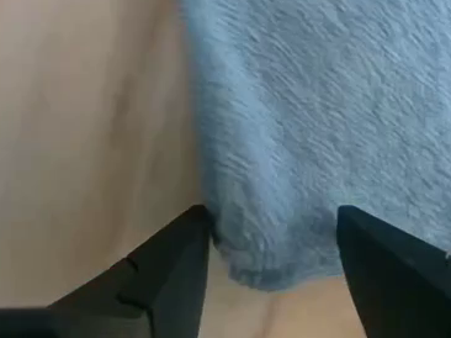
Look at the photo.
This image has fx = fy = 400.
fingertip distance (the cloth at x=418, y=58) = 64 mm
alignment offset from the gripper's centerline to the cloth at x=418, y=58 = 41 mm right and 41 mm up
